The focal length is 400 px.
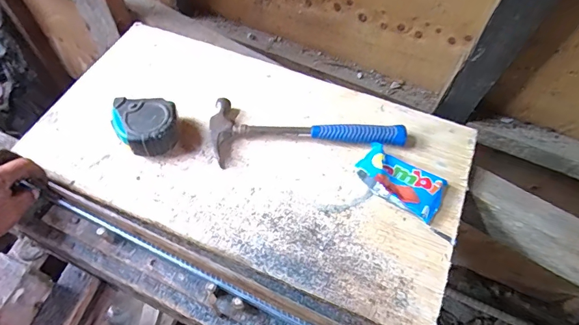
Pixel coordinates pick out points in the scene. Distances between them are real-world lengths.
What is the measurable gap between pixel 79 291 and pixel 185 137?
0.265 meters

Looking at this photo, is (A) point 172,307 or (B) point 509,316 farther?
(B) point 509,316

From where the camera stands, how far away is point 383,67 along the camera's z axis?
2.510 ft

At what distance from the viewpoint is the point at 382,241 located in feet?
1.562

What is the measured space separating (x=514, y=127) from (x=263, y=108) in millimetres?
472

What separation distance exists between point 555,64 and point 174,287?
0.641 m

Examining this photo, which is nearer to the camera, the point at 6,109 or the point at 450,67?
the point at 450,67

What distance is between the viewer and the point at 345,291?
0.444 m

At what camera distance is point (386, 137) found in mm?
534

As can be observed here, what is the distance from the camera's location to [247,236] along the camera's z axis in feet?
1.563

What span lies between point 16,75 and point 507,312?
1763 mm

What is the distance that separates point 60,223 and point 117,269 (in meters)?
0.097

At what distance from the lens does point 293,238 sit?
476 millimetres

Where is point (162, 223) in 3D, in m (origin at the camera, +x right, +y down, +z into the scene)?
(-0.154, 0.074, 0.484)

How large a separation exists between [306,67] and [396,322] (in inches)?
19.86

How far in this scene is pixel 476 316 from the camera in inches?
50.27

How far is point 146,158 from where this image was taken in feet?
1.712

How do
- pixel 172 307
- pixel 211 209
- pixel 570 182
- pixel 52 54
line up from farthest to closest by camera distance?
pixel 52 54
pixel 570 182
pixel 211 209
pixel 172 307

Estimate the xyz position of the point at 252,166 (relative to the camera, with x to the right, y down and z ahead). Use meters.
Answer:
(-0.049, 0.005, 0.530)

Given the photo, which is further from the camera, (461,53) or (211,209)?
(461,53)

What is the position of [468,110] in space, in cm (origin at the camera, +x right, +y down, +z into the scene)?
(31.0, -9.0, 69.6)

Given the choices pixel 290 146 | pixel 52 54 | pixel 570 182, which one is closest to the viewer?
pixel 290 146

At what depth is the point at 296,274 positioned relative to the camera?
0.454m
